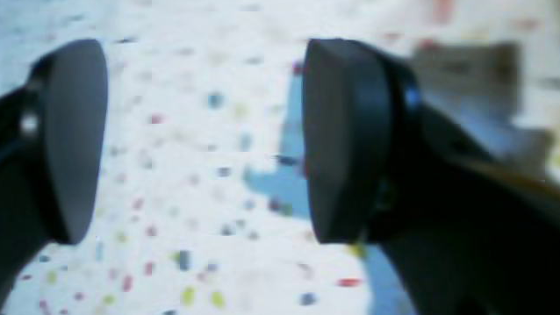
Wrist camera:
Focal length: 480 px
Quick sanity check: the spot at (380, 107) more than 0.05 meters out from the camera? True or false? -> true
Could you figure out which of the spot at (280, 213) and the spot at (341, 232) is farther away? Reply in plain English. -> Of the two, the spot at (280, 213) and the spot at (341, 232), the farther is the spot at (280, 213).
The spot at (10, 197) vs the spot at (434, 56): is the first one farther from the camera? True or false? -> false
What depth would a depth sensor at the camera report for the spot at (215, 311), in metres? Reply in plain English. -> In this image, the depth of the spot at (215, 311) is roughly 0.313 meters.
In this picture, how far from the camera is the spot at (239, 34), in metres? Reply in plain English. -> The spot at (239, 34) is at a depth of 0.319 meters.
